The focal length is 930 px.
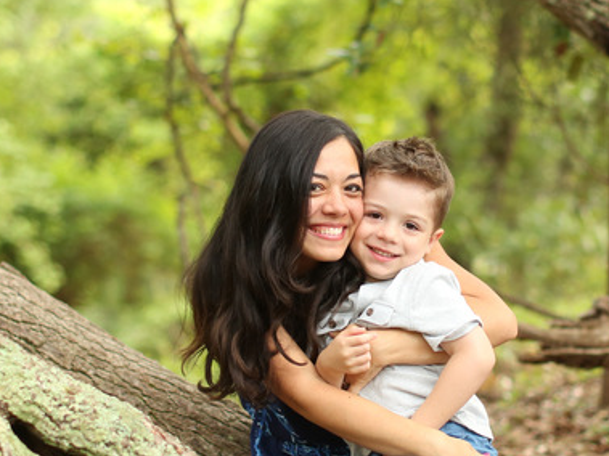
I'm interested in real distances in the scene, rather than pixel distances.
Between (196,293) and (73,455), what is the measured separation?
2.36 ft

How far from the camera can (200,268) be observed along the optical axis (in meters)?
2.80

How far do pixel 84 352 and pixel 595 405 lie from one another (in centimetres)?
446

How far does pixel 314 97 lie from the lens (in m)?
11.7

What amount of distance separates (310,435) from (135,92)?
9.16m

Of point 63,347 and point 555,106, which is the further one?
point 555,106

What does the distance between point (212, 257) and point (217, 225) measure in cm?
10

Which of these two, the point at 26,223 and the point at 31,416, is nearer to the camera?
the point at 31,416

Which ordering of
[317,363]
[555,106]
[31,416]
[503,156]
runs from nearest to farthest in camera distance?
[31,416] → [317,363] → [555,106] → [503,156]

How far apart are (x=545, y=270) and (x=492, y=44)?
120 inches

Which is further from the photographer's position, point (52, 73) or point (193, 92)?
point (52, 73)

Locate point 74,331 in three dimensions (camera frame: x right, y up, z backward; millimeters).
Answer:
(-763, -345, -3171)

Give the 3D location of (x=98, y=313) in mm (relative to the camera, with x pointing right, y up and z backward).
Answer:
(-3277, -1375, -15191)

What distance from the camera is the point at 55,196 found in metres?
14.4

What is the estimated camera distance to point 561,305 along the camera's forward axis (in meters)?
10.4

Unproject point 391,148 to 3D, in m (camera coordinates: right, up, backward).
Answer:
(0.26, 0.24, -2.75)

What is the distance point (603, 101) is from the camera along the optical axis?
7.21 metres

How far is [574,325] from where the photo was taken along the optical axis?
4649mm

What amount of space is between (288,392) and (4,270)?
1.24 meters

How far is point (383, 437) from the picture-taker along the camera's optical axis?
96.2 inches

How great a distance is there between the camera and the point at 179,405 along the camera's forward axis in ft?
10.3

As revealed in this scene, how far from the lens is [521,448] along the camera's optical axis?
593 cm

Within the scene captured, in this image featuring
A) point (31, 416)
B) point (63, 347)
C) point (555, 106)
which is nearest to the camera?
point (31, 416)
